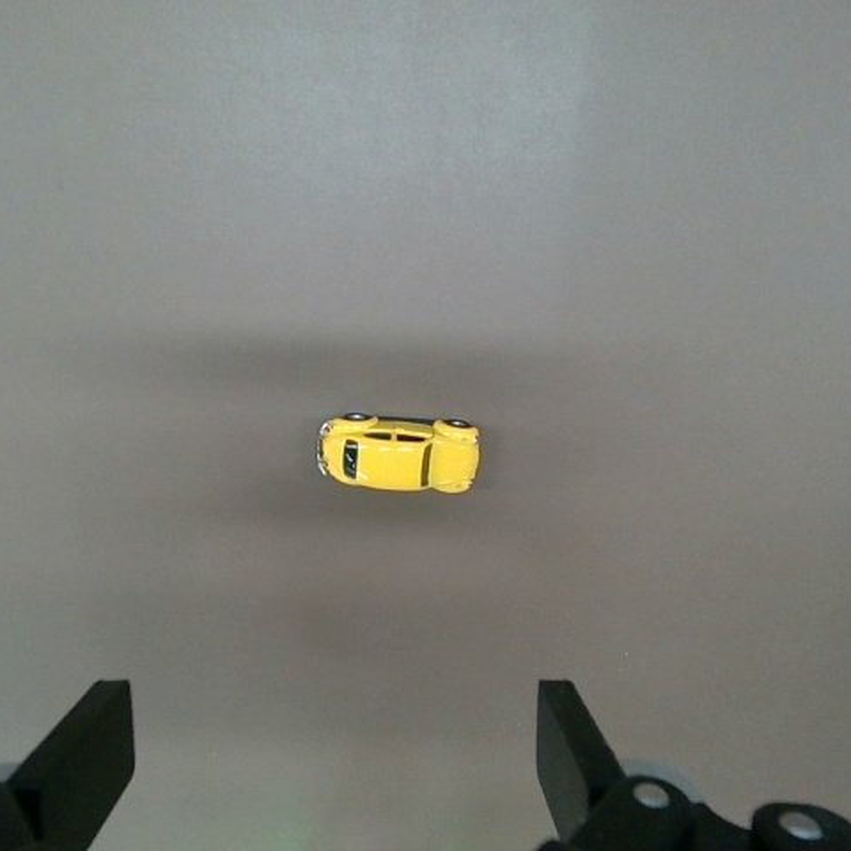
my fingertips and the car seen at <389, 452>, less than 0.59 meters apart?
yep
